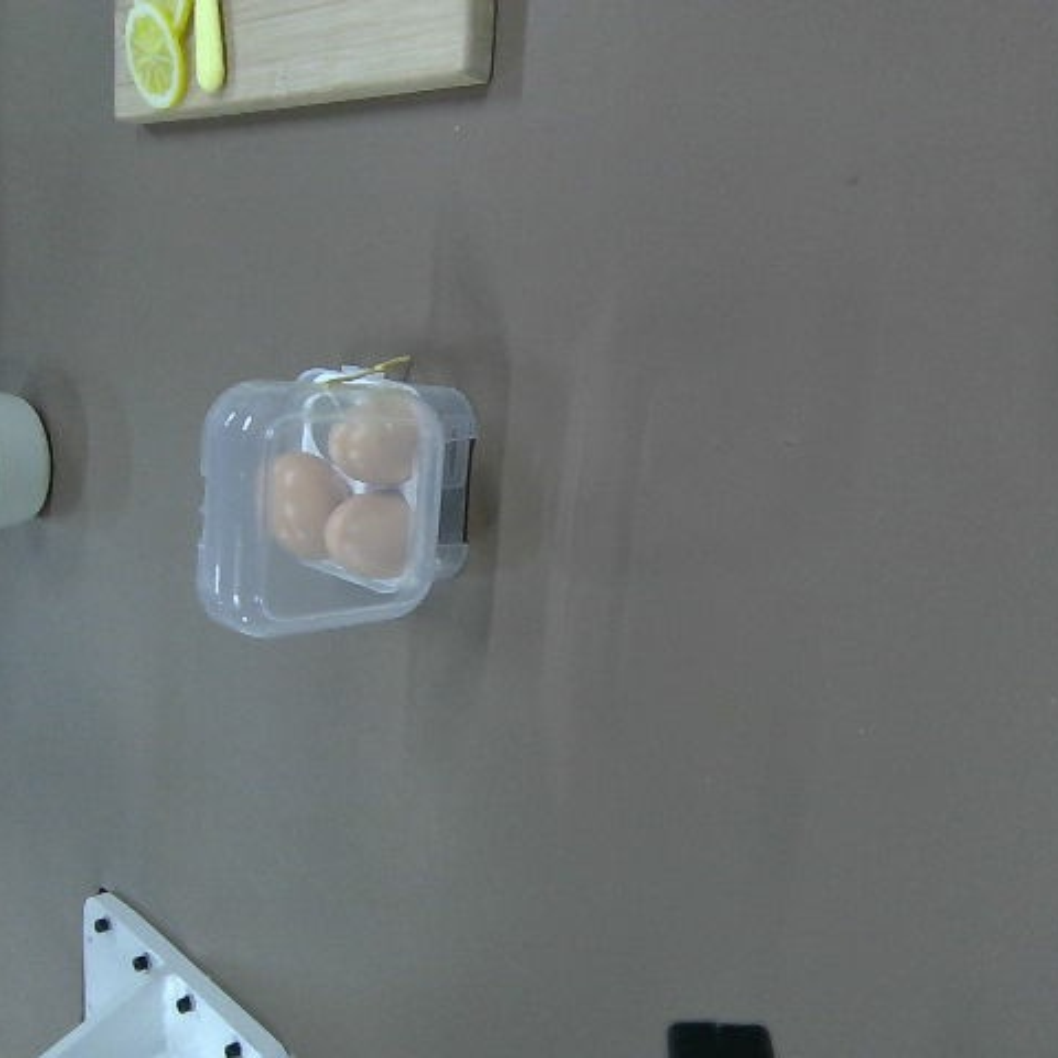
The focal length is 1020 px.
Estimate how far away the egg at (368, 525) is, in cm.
41.0
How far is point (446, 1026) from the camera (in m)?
0.54
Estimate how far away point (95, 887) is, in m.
0.80
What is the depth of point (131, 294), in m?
0.69
